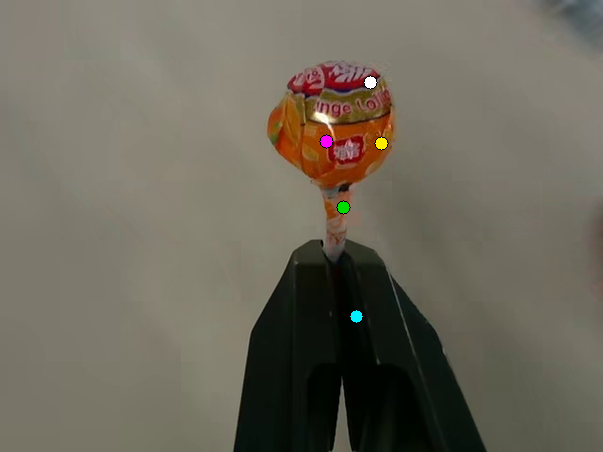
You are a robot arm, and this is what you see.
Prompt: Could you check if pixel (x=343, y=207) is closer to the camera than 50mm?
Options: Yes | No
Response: No

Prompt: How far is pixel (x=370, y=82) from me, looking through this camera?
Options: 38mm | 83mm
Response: 83mm

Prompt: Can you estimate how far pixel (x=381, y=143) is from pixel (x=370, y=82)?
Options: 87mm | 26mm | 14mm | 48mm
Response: 14mm

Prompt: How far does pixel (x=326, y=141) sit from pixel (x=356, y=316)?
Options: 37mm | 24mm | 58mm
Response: 37mm

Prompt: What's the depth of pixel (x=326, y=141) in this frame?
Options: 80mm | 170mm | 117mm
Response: 80mm

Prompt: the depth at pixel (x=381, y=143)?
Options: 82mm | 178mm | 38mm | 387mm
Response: 82mm

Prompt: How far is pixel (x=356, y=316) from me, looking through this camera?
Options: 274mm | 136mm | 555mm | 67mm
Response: 67mm

